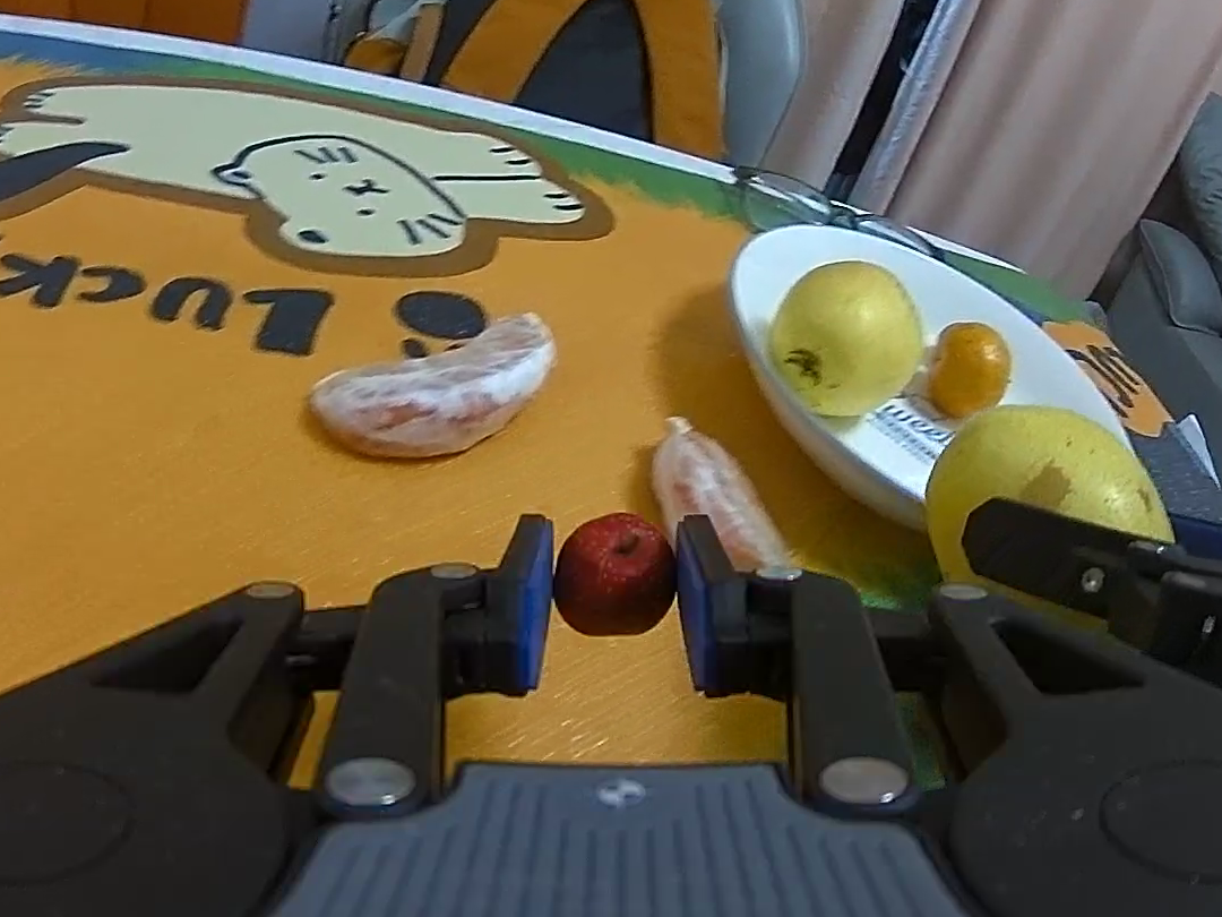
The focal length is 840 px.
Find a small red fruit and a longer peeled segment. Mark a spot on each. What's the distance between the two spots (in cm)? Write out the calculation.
Small red fruit: at (613, 574), depth ≈ 12.6 cm
Longer peeled segment: at (436, 387), depth ≈ 25.6 cm
Gap in the image plane ≈ 5.9 cm
Depth gap = 25.6 − 12.6 = 13.0 cm
Distance = √(gap in the image plane² + depth gap²) = √(5.9² + 13.0²) = 14.3 cm
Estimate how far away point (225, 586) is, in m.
0.200
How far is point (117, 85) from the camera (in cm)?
39.7
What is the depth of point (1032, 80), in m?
1.585
